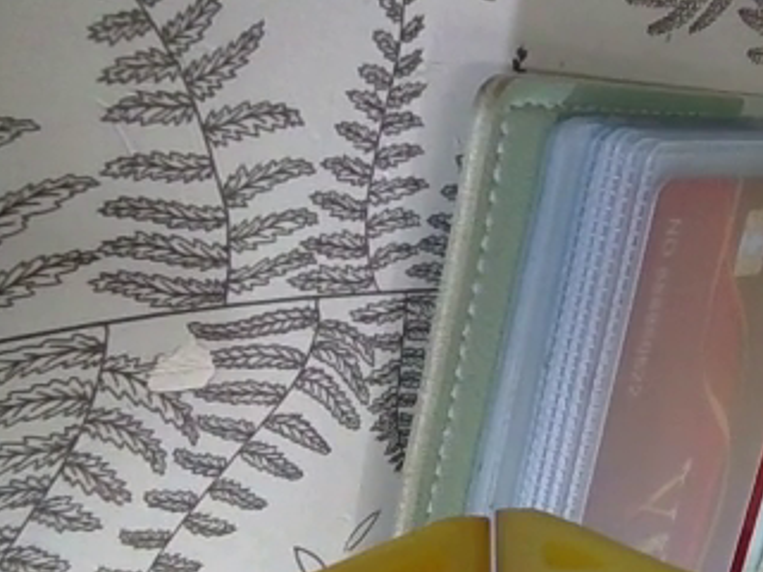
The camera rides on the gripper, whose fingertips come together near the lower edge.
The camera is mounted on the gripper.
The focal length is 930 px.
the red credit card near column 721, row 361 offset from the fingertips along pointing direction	56 millimeters
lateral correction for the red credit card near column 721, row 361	right: 37 millimeters
